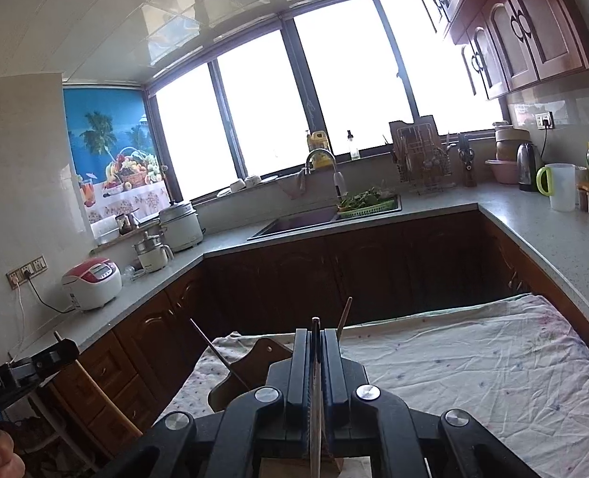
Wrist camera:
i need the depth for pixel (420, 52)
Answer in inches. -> Pixel (420, 52) sits 60.1 in from the camera.
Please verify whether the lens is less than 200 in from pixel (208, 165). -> yes
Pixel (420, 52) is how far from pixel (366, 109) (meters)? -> The actual distance between pixel (366, 109) and pixel (420, 52) is close to 0.584 m.
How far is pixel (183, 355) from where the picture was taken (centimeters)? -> Pixel (183, 355) appears at a camera distance of 130.0 cm.
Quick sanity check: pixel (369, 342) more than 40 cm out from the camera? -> yes
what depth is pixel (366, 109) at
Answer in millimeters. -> The camera is separated from pixel (366, 109) by 1773 mm.
